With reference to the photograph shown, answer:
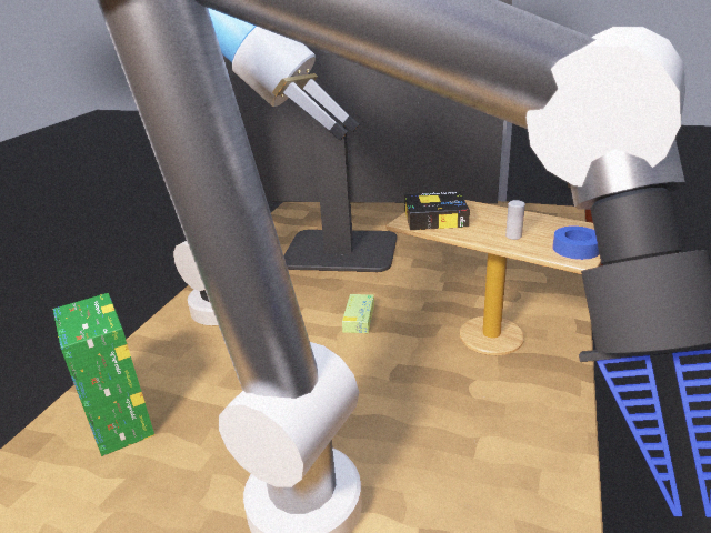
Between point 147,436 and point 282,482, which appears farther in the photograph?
point 147,436

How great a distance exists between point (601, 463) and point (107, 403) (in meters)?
1.337

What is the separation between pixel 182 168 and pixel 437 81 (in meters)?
0.195

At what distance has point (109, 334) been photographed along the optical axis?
63.2 cm

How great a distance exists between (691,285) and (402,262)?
2.453 ft

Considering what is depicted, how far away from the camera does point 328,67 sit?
972 millimetres

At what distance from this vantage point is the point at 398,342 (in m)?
0.863

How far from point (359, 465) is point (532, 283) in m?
0.504

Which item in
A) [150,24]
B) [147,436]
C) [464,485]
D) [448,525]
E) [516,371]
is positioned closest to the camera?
[150,24]

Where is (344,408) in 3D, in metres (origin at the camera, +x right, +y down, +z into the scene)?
(-0.010, 0.136, 0.539)

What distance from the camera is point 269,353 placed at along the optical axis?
0.478m

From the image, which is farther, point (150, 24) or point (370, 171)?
point (370, 171)

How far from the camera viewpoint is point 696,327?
0.351 meters

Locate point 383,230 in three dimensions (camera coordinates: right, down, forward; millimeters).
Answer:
(62, -79, 1227)

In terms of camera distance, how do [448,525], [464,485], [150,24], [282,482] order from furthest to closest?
[464,485]
[448,525]
[282,482]
[150,24]

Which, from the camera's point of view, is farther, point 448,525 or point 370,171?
point 370,171

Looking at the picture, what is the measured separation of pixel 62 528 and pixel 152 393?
21.4 cm

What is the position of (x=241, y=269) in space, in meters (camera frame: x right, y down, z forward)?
(-0.091, 0.002, 0.448)

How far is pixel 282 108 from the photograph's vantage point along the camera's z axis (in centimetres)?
102.0

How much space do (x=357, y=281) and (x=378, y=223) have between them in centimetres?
26.1

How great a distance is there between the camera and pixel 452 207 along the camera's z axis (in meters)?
0.774

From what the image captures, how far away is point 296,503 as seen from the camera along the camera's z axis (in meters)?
0.554

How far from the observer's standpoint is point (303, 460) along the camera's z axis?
0.484 m
